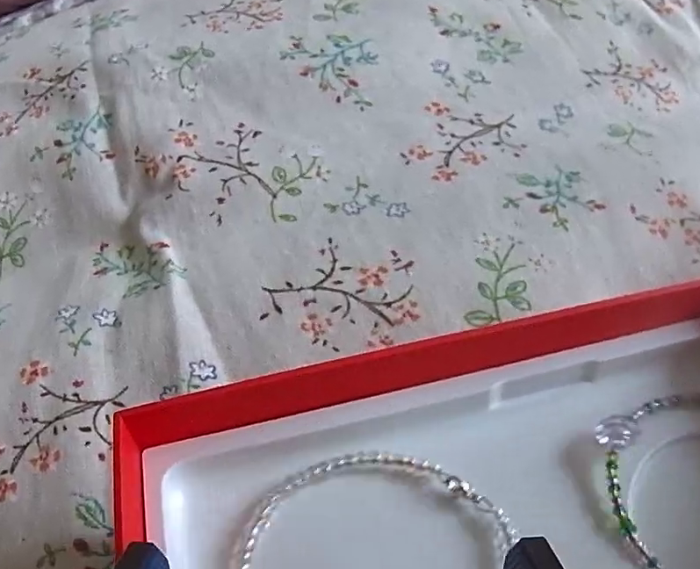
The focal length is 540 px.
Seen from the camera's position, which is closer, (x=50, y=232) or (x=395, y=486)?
(x=395, y=486)

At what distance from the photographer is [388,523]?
0.138 m

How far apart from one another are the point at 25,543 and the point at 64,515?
0.052ft

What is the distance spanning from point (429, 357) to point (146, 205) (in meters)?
0.167

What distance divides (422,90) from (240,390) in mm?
210

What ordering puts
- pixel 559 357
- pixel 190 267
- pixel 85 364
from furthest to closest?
pixel 190 267 → pixel 85 364 → pixel 559 357

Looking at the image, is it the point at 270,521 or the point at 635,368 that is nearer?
the point at 270,521

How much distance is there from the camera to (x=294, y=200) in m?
0.270

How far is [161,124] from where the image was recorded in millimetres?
286

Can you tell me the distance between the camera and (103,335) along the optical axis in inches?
8.74

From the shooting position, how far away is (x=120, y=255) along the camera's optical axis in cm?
25.9

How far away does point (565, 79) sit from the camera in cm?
31.4

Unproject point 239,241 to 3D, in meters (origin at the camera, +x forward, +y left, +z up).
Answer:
(0.256, 0.044, 0.018)

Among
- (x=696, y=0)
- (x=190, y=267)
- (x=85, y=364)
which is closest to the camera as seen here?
(x=85, y=364)

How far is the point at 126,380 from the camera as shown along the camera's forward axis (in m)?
0.208

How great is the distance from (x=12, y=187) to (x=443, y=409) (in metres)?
0.234

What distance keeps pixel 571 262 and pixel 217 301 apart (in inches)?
5.25

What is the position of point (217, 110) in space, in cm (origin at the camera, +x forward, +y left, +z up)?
(29.3, 6.2, 8.4)

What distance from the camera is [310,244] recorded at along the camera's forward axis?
250 millimetres

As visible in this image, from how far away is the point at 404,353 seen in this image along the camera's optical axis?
0.488 ft

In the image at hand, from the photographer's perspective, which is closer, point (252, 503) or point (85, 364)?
point (252, 503)

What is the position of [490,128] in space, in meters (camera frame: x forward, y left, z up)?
(0.292, -0.066, 0.074)

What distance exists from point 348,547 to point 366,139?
0.648ft
